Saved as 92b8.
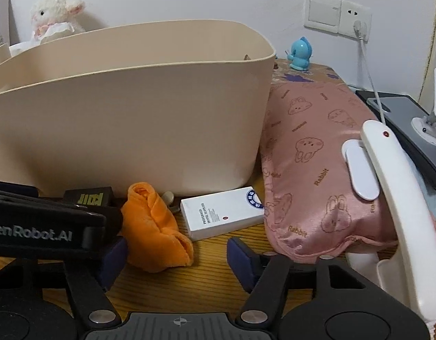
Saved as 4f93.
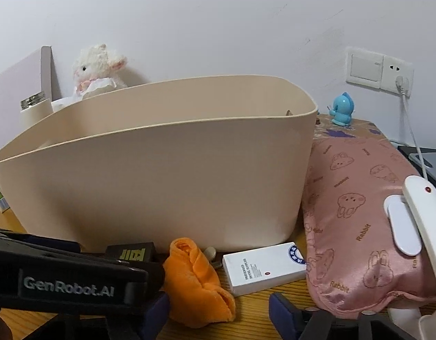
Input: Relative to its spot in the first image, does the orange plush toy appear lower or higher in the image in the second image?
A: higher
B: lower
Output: B
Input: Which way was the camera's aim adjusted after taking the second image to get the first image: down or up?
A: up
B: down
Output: B
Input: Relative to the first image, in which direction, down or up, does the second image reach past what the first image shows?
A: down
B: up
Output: B
